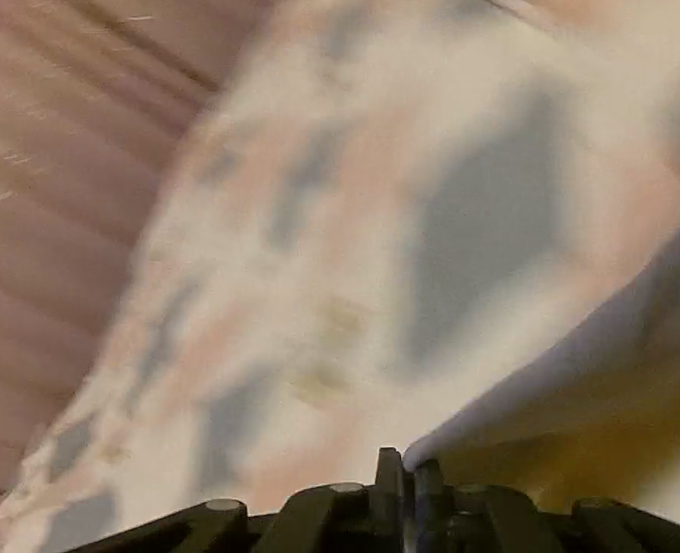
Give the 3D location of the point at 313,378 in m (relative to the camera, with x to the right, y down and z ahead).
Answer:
(-0.018, 0.065, 0.361)

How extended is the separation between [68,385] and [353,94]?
1.351 metres

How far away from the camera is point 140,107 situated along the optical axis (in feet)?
4.701

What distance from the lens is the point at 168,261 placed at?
75.6 cm

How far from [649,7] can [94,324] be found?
1.540 meters

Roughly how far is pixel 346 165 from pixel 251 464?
0.787 ft

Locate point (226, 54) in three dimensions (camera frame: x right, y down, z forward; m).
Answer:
(-0.331, -0.628, 1.504)

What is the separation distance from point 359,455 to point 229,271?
0.310 meters

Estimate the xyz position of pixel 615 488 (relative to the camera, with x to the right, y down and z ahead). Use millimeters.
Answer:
(96, 74, 173)

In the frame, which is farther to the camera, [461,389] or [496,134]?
[496,134]

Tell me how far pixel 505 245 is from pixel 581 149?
63 mm

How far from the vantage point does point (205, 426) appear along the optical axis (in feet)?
1.465

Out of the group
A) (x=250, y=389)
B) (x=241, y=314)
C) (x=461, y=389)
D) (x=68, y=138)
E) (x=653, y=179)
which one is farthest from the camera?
(x=68, y=138)

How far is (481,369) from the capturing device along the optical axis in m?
0.259

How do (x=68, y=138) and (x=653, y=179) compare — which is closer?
(x=653, y=179)

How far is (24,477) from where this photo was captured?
77.9 centimetres

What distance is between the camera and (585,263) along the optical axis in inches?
9.26

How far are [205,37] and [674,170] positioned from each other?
4.921 ft

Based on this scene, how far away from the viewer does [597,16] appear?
0.288 meters

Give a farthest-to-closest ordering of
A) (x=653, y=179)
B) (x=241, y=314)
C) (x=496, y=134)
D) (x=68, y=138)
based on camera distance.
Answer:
(x=68, y=138)
(x=241, y=314)
(x=496, y=134)
(x=653, y=179)

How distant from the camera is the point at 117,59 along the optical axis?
4.504ft

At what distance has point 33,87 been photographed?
1286 mm
